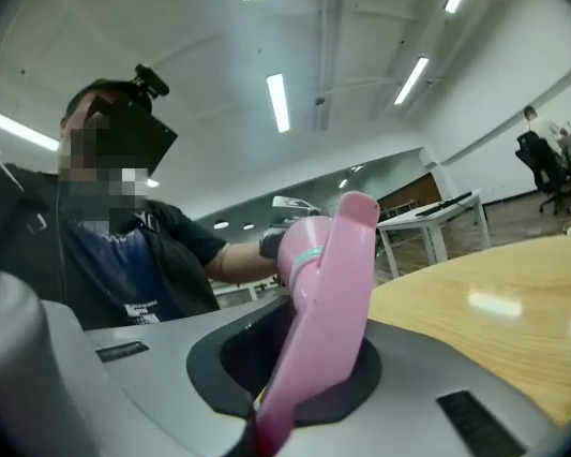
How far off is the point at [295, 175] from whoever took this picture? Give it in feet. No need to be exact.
15 ft
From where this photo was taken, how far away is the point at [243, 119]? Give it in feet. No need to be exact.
11 ft
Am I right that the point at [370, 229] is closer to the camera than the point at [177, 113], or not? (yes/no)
Yes
